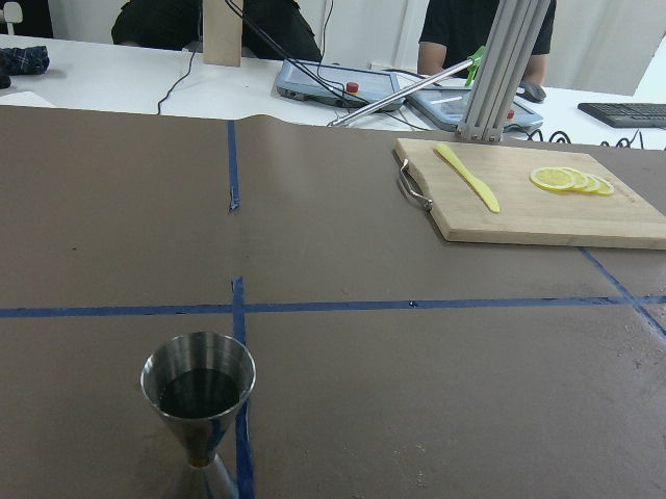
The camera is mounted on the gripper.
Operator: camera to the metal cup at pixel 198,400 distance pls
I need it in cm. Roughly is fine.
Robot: 23 cm.
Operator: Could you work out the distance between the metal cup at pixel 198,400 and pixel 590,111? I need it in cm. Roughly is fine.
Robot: Just about 146 cm.
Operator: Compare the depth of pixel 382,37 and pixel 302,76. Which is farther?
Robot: I'd go with pixel 382,37.
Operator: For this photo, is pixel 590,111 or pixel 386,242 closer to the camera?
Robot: Going with pixel 386,242.
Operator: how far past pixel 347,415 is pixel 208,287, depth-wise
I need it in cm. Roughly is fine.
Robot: It's 8 cm deeper.
